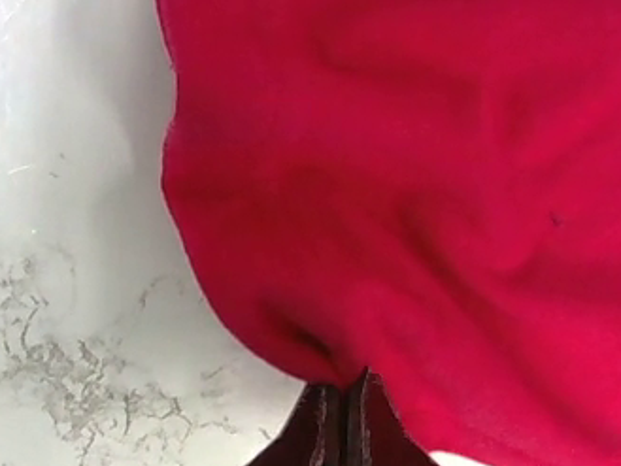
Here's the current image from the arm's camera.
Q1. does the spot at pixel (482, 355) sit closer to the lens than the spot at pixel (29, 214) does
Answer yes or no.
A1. no

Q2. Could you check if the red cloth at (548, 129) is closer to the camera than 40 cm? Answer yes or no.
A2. yes

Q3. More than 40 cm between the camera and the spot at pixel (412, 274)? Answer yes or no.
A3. no

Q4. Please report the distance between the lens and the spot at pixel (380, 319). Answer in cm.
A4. 16.3 cm

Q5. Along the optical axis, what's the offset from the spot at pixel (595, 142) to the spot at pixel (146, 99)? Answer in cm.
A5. -2.4 cm

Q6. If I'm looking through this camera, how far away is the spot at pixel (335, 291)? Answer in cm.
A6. 15.7 cm

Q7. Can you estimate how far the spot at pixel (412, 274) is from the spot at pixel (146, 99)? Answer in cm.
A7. 6.6 cm

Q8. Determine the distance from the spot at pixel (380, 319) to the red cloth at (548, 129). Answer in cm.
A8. 5.4 cm

